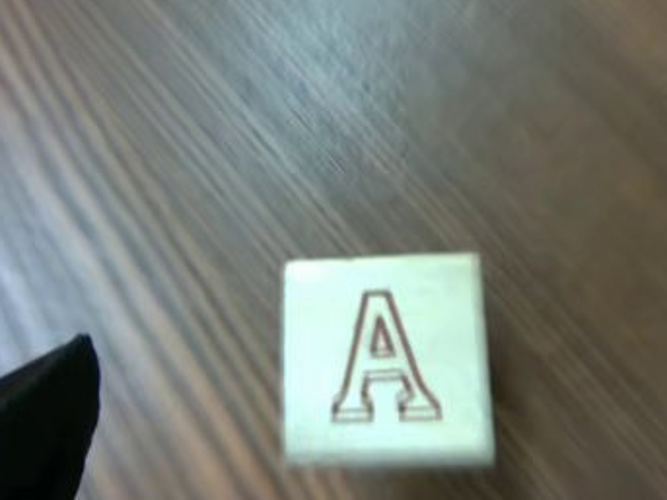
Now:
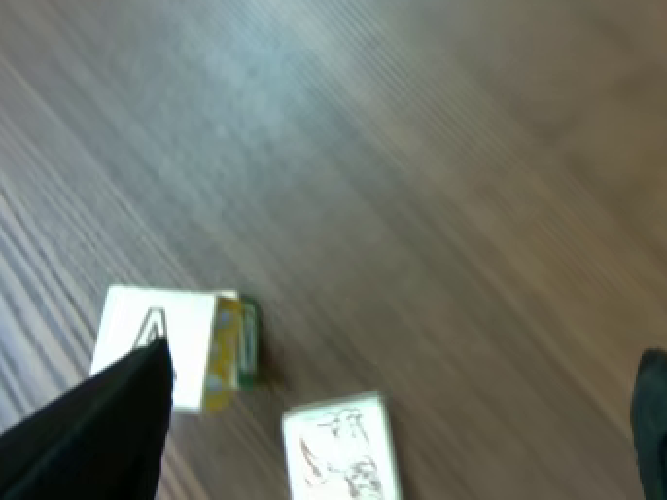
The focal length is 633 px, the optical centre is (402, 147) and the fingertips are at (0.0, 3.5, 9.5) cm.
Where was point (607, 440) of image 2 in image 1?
out of view
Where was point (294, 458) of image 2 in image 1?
out of view
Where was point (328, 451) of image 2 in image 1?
out of view
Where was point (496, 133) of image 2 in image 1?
out of view
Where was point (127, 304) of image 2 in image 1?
[324, 285]
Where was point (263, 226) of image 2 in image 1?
[465, 169]
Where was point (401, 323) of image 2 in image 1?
out of view
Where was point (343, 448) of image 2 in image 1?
out of view
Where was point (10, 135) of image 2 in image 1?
[107, 43]
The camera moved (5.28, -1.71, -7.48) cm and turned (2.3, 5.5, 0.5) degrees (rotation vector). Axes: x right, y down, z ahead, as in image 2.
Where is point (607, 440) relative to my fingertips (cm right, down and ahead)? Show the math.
In image 1: out of view, so can't triangulate
Depth ≈ 21.5 cm
Right of the camera = (x − centre x) × depth / focal length = (607 − 402) × 21.5 / 633 = 7.0 cm
Down from the camera = (y − centre y) × depth / focal length = (440 − 147) × 21.5 / 633 = 10.0 cm
From the fingertips = (right, down, depth) − fingertips = (7.0, 10.0, 21.5) − (0.0, 3.5, 9.5) = (7.0, 6.5, 12.0) cm
Would the fingertips close on that exact spot? no
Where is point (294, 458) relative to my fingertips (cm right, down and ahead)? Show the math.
In image 1: out of view, so can't triangulate
Depth ≈ 20.0 cm
Right of the camera = (x − centre x) × depth / focal length = (294 − 402) × 20.0 / 633 = -3.4 cm
Down from the camera = (y − centre y) × depth / focal length = (458 − 147) × 20.0 / 633 = 9.8 cm
From the fingertips = (right, down, depth) − fingertips = (-3.4, 9.8, 20.0) − (0.0, 3.5, 9.5) = (-3.4, 6.3, 10.5) cm
Would the fingertips close on that exact spot? no
